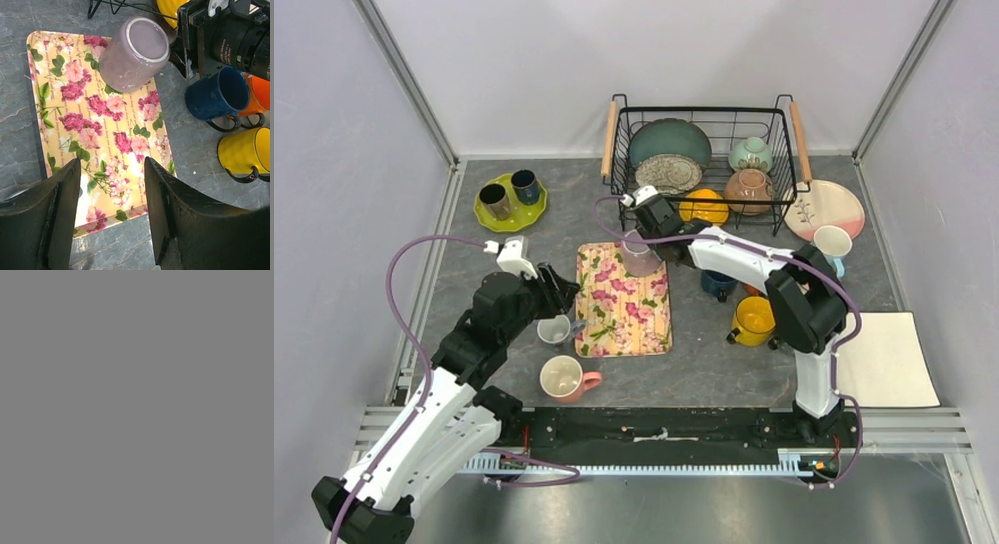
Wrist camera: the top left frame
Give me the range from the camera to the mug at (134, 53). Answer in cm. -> ~29.3 cm
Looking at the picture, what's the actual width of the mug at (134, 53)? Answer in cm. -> ~7.9 cm
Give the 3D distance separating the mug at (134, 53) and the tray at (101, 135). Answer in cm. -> ~12.9 cm
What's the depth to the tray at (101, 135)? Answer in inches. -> ~13.4 in
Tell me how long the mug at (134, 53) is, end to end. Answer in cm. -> ~11.4 cm
